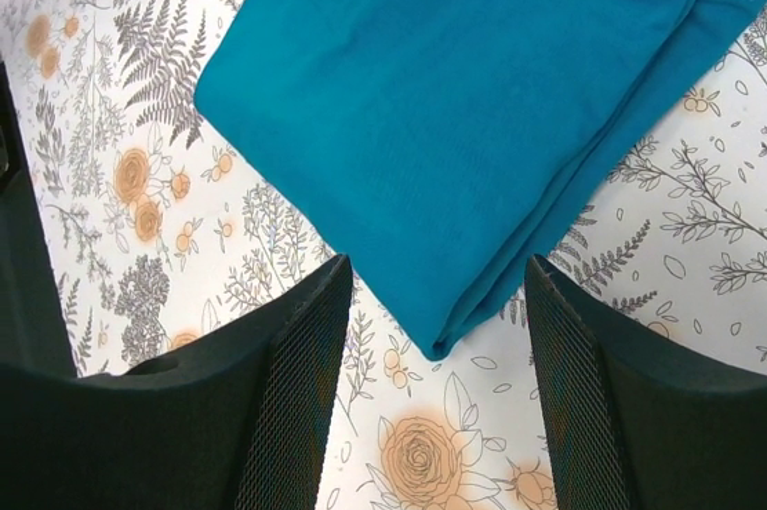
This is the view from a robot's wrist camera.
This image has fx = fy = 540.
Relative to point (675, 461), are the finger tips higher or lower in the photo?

Higher

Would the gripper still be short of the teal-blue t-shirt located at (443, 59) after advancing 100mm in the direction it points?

Yes

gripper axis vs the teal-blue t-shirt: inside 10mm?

No

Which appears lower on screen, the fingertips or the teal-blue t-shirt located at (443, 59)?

The fingertips

